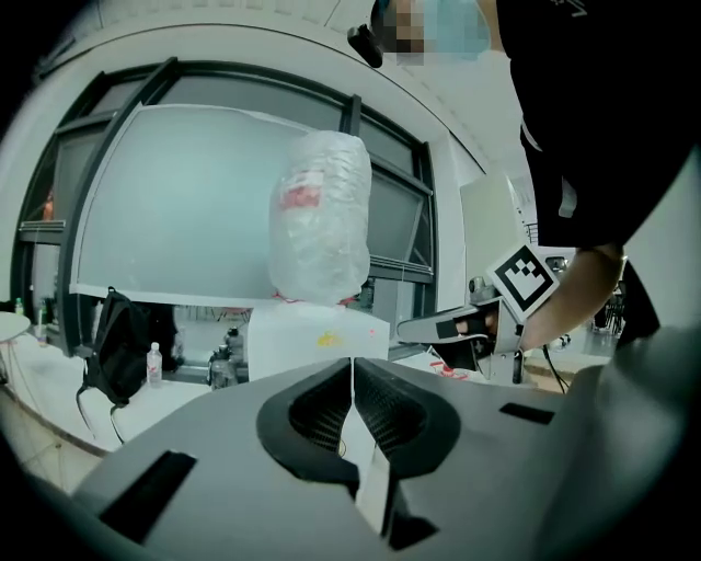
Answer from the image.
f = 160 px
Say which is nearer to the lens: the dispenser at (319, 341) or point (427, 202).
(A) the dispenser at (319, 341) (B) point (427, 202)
A
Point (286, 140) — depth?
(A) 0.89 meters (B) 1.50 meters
A
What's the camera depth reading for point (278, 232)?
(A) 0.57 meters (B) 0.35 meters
B
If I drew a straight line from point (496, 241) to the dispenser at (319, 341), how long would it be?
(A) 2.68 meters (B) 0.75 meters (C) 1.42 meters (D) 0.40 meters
C
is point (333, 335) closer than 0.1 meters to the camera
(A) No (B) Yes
A
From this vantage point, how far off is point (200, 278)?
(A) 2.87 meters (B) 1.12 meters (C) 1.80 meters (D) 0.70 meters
D
